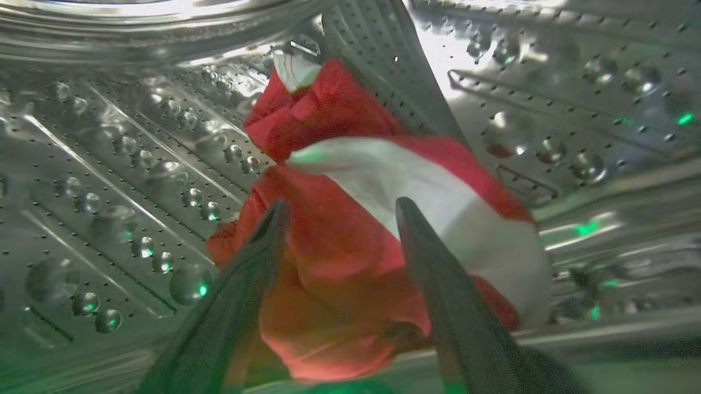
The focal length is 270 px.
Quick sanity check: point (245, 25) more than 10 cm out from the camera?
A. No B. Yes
B
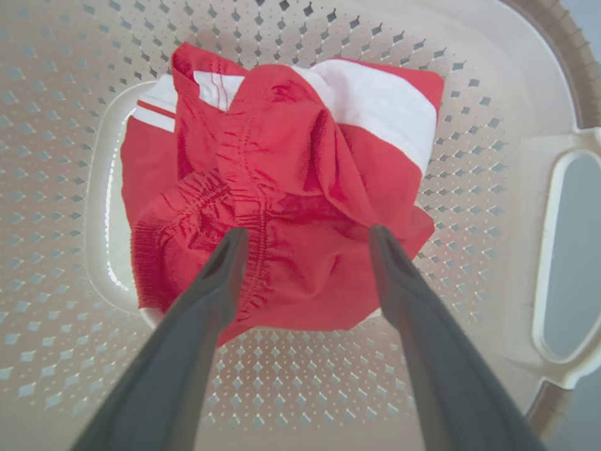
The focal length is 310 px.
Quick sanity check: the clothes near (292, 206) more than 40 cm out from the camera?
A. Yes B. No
B
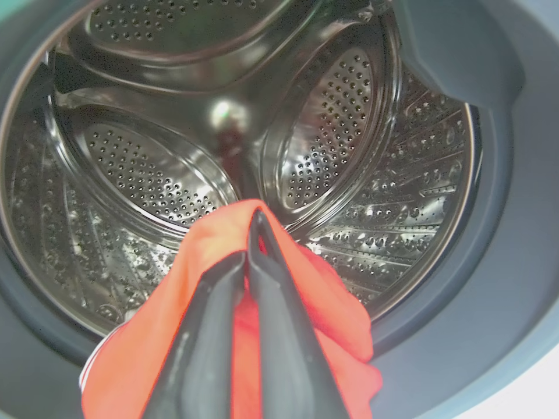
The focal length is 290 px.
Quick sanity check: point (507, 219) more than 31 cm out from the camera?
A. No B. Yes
A
